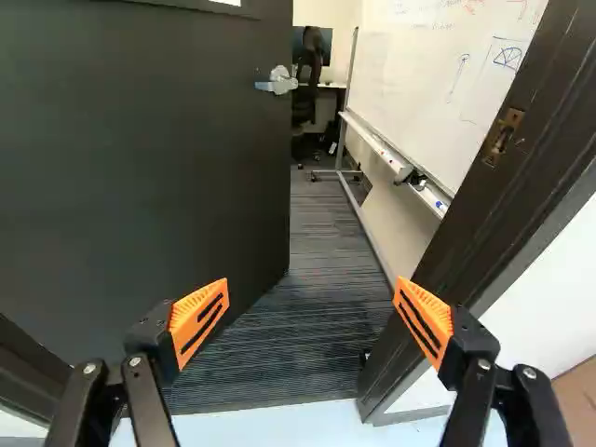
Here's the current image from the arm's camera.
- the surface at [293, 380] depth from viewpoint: 946 millimetres
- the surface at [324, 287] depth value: 1323 millimetres
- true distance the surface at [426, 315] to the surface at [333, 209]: 1855 millimetres
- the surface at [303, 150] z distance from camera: 3047 millimetres
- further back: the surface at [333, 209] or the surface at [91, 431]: the surface at [333, 209]
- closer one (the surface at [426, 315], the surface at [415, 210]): the surface at [426, 315]
